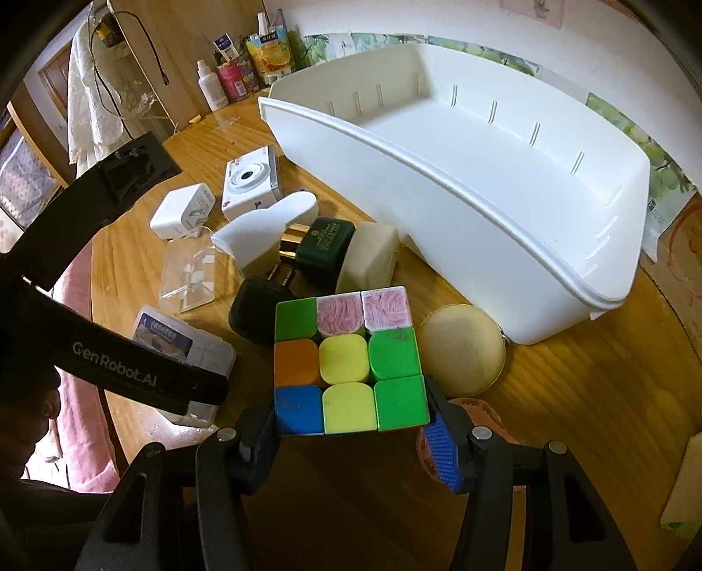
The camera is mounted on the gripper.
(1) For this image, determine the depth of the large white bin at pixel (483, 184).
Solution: 20.0 centimeters
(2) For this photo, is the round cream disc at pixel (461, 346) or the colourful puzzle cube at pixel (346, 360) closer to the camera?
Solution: the colourful puzzle cube
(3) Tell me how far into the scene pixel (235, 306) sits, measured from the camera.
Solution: 15.3 centimeters
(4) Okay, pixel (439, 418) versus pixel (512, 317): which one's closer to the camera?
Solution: pixel (439, 418)
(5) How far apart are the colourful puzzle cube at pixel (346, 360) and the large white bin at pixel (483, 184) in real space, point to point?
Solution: 20.1 centimeters
